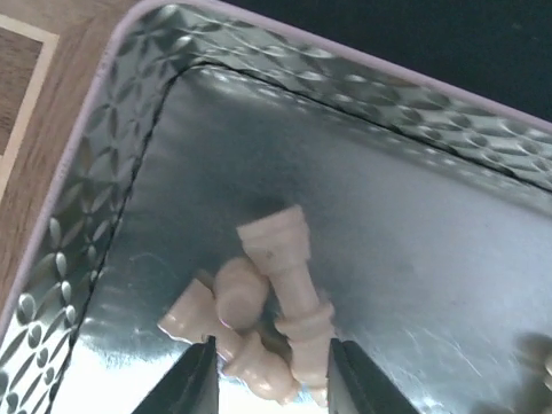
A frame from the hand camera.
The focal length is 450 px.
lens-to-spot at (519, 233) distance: 13 cm
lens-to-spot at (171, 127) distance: 13 cm
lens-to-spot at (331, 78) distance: 10 cm
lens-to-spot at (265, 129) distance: 13 cm
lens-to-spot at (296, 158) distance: 13 cm
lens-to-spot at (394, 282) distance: 13 cm
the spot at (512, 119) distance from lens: 9 cm
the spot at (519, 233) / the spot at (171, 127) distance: 11 cm
